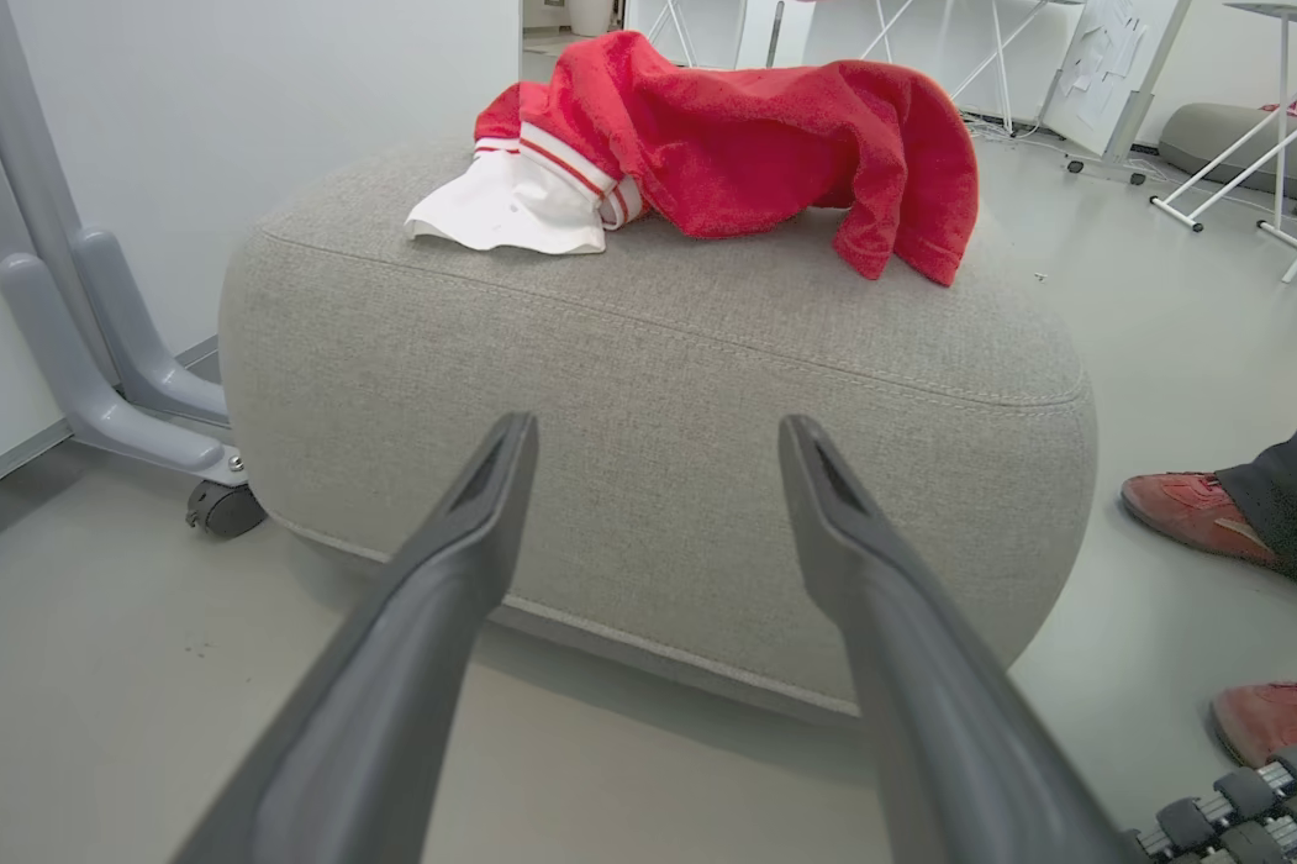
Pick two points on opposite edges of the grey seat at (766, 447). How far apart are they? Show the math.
True size ≈ 51.3 cm
Edge pixels: (222, 361), (1090, 499)
Size in the image = sqrt((1090 - 222)^2 + (499 - 361)^2) = 879 px
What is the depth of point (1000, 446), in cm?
28.9
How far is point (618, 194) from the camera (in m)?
0.33
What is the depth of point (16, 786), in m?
0.37
